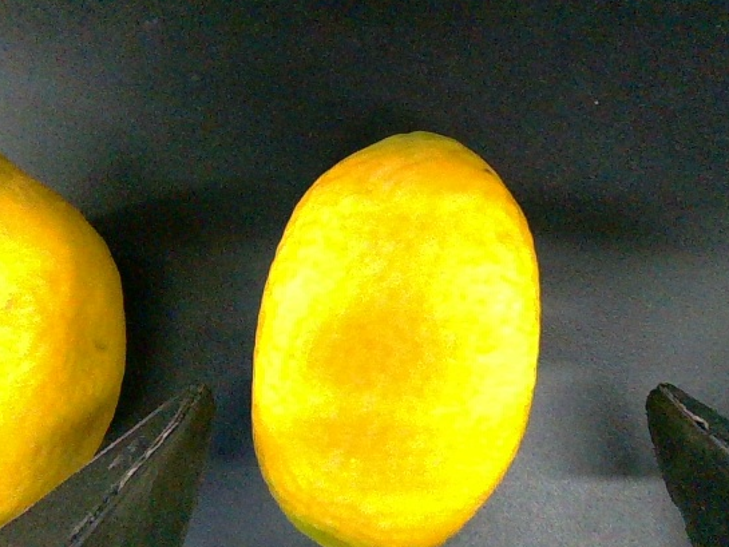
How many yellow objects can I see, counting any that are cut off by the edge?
Two

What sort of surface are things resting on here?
A plain, dark grey surface

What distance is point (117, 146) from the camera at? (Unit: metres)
0.138 m

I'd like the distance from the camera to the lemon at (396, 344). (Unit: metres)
0.080 m

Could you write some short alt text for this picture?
A bright, rounded object rests between two dark gripper tips, with part of a similar one at the left edge.

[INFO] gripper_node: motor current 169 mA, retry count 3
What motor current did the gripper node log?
The gripper node logged a motor current of 169 mA.

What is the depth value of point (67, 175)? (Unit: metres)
0.138 m

